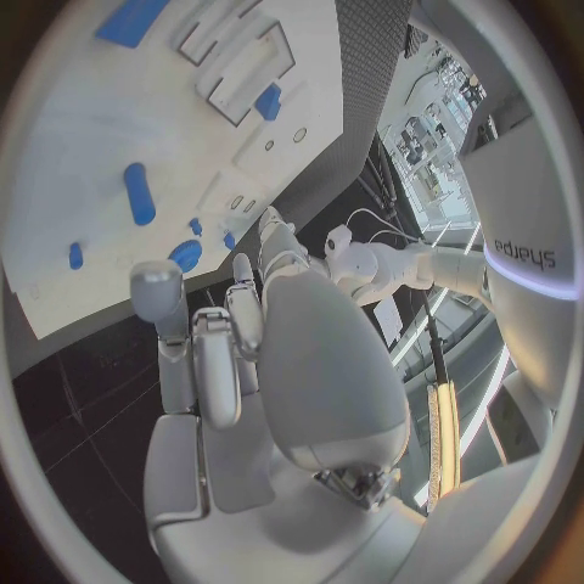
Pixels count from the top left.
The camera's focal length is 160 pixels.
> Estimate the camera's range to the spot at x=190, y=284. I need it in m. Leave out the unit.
0.359
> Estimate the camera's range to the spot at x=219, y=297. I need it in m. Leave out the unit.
1.001
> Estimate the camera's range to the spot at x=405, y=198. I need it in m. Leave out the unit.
1.100
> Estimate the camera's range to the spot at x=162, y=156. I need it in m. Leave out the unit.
0.096
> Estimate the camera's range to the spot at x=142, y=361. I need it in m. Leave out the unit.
0.557
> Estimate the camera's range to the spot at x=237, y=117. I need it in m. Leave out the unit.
0.102
